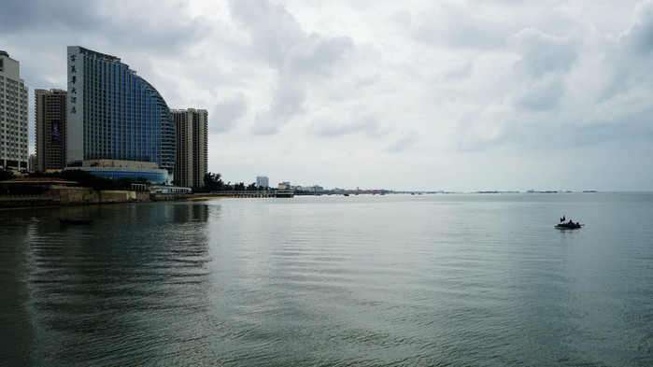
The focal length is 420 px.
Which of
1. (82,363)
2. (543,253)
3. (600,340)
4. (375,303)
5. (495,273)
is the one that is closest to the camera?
(82,363)

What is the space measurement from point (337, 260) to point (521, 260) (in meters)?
14.9

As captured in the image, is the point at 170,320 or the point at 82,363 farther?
the point at 170,320

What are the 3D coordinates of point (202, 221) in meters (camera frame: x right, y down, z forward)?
(-21.86, 6.74, 73.75)

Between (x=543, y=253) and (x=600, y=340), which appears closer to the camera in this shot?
(x=600, y=340)

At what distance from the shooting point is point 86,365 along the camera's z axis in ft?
44.7

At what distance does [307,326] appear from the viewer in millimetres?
17328

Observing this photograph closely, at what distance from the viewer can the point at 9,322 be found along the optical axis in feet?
57.5

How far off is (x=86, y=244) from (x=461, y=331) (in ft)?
126

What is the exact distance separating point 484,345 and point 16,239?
49047mm

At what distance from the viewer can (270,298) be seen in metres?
21.5

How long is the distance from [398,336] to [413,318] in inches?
92.8

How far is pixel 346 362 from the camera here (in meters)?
14.0

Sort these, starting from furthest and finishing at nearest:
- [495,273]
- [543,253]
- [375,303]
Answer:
[543,253] > [495,273] > [375,303]

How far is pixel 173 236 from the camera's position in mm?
49062

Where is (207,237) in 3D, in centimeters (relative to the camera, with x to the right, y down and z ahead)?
(-1384, 632, 4891)

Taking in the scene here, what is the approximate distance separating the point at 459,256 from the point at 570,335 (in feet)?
62.3

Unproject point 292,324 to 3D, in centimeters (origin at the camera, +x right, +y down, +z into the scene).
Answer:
(-140, 588, 1747)

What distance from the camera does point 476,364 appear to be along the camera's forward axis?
46.2 ft

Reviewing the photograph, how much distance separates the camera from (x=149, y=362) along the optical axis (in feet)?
45.6

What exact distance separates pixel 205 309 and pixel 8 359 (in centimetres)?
741

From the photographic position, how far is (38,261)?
31578 millimetres

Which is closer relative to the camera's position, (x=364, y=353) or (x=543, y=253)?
(x=364, y=353)
